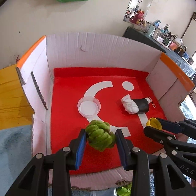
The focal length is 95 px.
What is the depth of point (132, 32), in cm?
82.2
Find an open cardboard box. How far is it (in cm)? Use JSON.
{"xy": [101, 45], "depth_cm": 16.4}
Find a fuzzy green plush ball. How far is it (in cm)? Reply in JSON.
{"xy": [100, 137], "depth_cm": 10.3}
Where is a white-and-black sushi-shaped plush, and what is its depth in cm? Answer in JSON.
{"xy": [135, 105], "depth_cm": 18.0}
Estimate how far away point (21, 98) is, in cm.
16.3
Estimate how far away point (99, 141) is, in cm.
10.3
